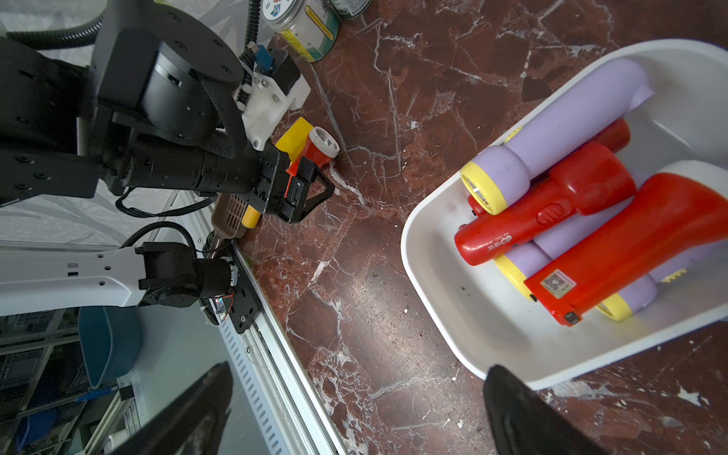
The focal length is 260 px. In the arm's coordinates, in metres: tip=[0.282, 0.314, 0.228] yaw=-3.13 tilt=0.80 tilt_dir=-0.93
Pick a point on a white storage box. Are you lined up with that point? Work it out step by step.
White storage box: at (435, 313)
Spot straight below the gripper: (454, 311)
Gap right in the picture ≈ -0.009 m
Gap up in the picture ≈ 0.001 m
Picture right, in the arm's axes = (cos(yaw), sin(yaw)) = (cos(-3.13), sin(-3.13)) = (-1.000, -0.012)
Picture up, in the arm's axes = (-sin(yaw), cos(yaw)) = (0.012, -1.000)
Move = gap right × picture right + gap up × picture up = -0.009 × (-1.000, -0.012) + 0.001 × (0.012, -1.000) = (0.009, -0.001) m
New position = tip + move = (0.282, 0.314) + (0.009, -0.001) = (0.291, 0.313) m
Distance to move = √(0.009² + (-0.001)²) = 0.009 m
Lined up (within 0.02 m)? 0.009 < 0.02, so yes
